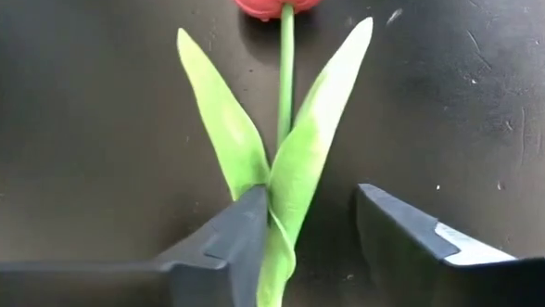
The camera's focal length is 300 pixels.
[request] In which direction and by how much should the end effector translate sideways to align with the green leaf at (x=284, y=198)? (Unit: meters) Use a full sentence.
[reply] To be in line with the green leaf at (x=284, y=198), the fingertips should slide 0.012 meters to the left.
